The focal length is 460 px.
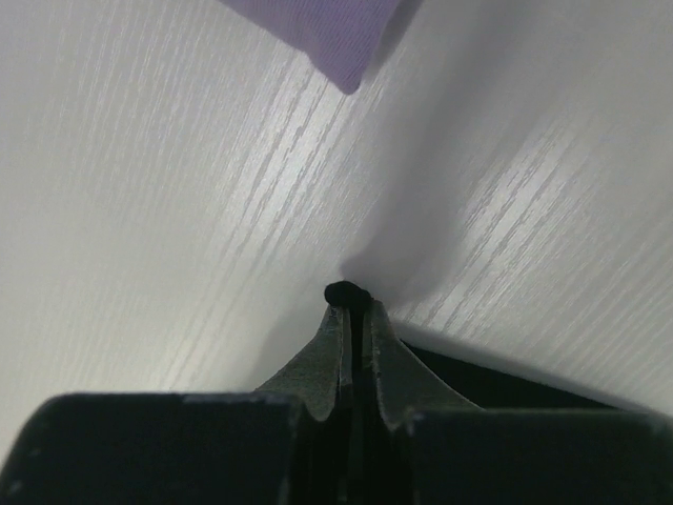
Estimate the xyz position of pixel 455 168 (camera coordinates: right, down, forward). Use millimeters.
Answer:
(33, -23, 126)

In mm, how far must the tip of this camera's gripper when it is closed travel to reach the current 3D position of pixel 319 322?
16

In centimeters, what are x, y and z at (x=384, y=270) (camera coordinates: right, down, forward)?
(1.5, 0.6, 14.3)

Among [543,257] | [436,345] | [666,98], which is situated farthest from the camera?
[436,345]

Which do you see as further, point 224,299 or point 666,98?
point 224,299

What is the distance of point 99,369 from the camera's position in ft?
0.608

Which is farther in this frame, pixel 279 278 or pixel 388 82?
pixel 279 278

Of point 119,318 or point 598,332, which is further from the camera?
point 119,318

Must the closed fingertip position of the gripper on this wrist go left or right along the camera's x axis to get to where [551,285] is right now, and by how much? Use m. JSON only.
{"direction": "right", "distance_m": 0.059}

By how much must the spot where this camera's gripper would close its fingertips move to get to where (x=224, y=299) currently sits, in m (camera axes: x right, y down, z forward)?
(-0.046, -0.003, 0.010)

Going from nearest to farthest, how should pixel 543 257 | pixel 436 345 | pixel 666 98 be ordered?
pixel 666 98 < pixel 543 257 < pixel 436 345

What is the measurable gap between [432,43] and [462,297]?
0.245ft

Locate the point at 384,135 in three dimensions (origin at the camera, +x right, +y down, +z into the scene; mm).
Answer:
(13, -32, 125)

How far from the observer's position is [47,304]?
174 millimetres

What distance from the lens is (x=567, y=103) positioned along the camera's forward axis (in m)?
0.113

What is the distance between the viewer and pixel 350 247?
142 mm

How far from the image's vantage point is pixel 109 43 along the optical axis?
12.7 cm

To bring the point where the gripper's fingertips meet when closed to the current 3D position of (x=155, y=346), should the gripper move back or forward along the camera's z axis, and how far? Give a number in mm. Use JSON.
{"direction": "forward", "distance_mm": 26}

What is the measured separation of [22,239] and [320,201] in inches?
4.24

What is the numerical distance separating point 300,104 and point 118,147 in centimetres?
5.9

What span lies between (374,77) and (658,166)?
0.079 meters

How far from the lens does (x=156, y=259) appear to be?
15.7 centimetres

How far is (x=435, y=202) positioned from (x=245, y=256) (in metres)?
0.063

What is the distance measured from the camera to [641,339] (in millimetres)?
138

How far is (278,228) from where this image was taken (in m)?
0.143

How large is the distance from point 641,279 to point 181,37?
0.484 feet

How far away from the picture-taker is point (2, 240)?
16.4cm
